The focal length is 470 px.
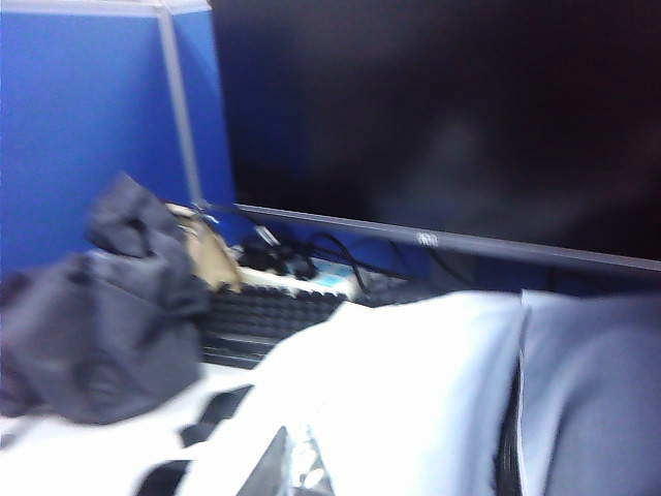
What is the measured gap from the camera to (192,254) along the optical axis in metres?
0.66

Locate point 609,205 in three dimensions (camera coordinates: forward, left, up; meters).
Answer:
(0.442, -0.256, 0.039)

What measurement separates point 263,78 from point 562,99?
33.9 centimetres

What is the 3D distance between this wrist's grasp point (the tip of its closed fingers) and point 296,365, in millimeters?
356

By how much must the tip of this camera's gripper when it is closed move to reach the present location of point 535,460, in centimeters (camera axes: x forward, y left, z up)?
(17.1, -12.1, -8.4)

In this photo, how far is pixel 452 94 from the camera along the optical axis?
477 millimetres

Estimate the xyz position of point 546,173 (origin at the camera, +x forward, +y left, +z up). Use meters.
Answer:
(0.460, -0.205, 0.072)

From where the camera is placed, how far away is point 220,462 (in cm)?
35.9

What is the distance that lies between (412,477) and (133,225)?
1.512ft

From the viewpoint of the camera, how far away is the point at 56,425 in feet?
1.63

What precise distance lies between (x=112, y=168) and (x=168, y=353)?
0.36 m

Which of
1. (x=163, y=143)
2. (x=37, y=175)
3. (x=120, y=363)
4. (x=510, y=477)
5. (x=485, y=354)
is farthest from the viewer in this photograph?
(x=163, y=143)

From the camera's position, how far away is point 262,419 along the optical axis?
0.39 metres

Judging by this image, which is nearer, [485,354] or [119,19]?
[485,354]

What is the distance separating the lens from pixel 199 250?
65.9 centimetres

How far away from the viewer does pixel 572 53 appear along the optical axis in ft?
1.35

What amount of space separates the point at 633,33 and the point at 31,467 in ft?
2.16

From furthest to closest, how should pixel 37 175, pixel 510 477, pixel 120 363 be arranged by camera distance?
pixel 37 175 → pixel 120 363 → pixel 510 477

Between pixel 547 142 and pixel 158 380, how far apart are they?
46.3cm

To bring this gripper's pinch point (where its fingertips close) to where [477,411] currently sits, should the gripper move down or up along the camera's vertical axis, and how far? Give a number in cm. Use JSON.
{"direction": "down", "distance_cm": 7.2}

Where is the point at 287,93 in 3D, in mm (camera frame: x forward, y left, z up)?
(573, 59, 186)

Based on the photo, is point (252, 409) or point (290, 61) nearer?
point (252, 409)

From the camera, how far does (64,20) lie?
62.8 cm

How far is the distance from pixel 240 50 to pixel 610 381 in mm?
522

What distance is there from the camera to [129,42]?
71.7cm

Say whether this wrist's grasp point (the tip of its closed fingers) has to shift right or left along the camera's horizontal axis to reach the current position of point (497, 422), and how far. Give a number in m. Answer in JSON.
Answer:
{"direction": "right", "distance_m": 0.111}

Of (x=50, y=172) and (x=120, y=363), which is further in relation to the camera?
(x=50, y=172)
